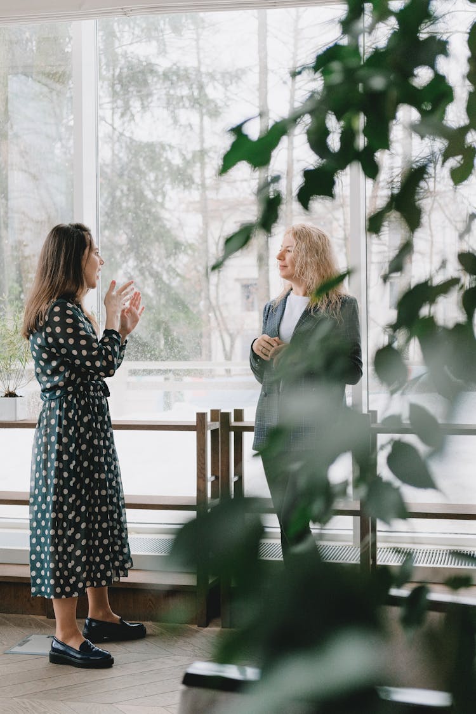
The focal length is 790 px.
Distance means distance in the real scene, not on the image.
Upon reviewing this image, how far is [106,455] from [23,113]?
74.3 inches

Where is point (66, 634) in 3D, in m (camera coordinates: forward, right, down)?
(2.80, -0.61, 0.99)

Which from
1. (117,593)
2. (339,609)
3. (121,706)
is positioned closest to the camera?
(339,609)

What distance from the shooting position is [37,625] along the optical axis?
10.7 feet

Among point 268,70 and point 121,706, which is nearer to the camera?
point 121,706

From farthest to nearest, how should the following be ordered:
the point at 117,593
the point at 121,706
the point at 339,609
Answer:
the point at 117,593 > the point at 121,706 > the point at 339,609

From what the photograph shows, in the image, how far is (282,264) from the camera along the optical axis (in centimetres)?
286

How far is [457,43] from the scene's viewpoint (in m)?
0.32

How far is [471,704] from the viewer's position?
0.27 meters

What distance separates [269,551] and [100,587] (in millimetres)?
2894

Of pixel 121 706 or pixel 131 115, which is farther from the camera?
pixel 131 115

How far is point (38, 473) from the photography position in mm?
2822

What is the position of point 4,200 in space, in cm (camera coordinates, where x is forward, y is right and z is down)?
(386, -115, -77)

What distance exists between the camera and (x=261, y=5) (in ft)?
11.3

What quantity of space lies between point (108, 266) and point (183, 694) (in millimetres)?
3235

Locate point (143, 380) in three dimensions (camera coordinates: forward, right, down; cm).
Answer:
(379, -45, 11)

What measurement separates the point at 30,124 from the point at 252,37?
1.14 metres

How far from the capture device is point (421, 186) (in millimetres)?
308

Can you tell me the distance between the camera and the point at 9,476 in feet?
12.5

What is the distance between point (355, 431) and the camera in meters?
0.28

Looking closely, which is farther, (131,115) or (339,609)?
(131,115)

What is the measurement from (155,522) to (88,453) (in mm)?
777

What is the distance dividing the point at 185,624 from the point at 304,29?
0.45 m
